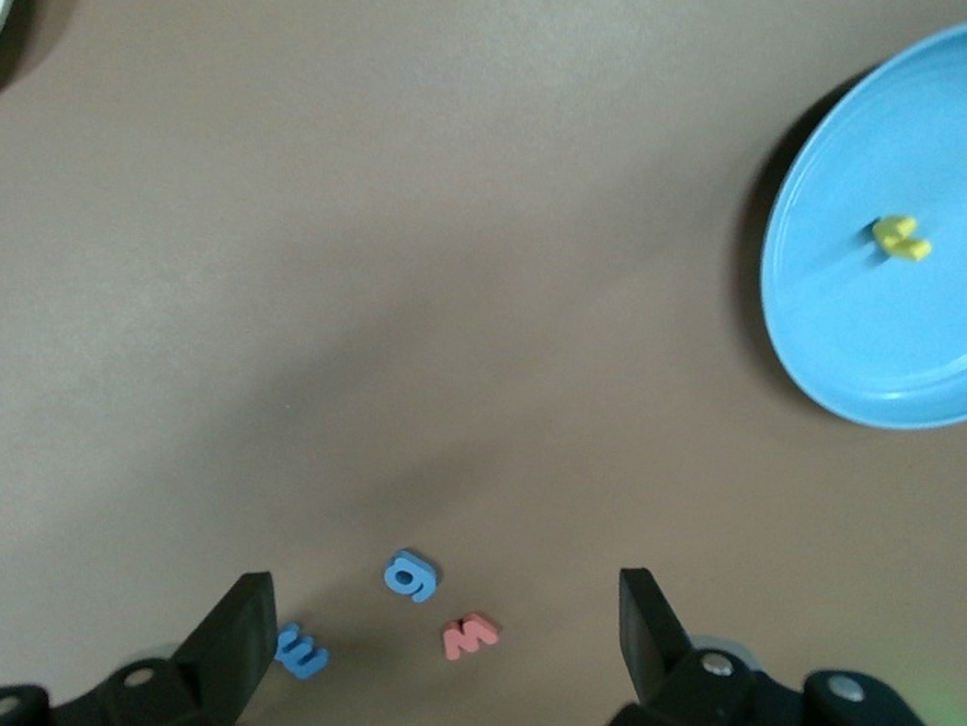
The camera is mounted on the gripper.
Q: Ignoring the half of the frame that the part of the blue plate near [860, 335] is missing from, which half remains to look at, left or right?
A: Right
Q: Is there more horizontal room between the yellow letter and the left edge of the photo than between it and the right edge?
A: Yes
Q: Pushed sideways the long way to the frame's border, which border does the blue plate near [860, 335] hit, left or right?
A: Left
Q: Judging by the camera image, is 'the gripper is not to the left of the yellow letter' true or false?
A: False
